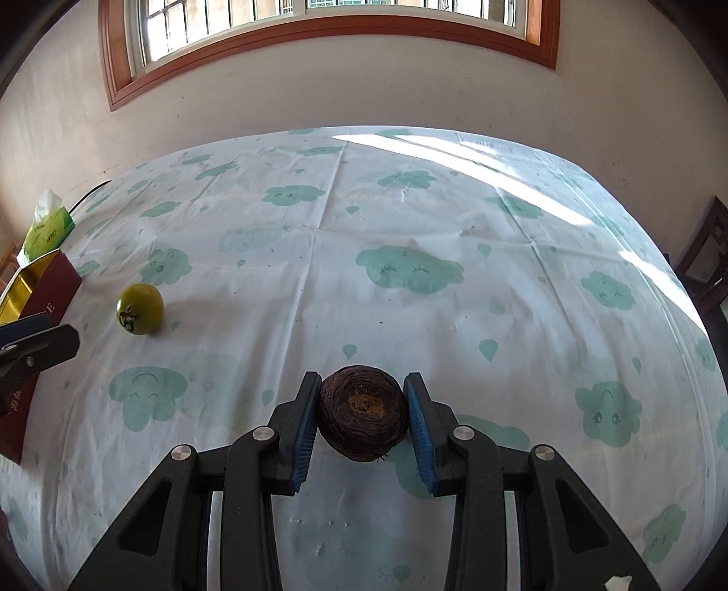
In terms of distance to the camera, which is greater: the spot at pixel (493, 124) or the spot at pixel (577, 229)?
=> the spot at pixel (493, 124)
In terms of distance to the camera, which is greater: the spot at pixel (393, 408) or the spot at pixel (414, 217)?
=> the spot at pixel (414, 217)
In terms of distance to the camera, which is greater: the spot at pixel (383, 237) or the spot at pixel (459, 484)?
=> the spot at pixel (383, 237)
Checking: how far is the spot at pixel (318, 282) from my camera right now?
=> 17.9 cm
dist the spot at pixel (383, 237) to the spot at pixel (577, 229)?
=> 21.9 cm
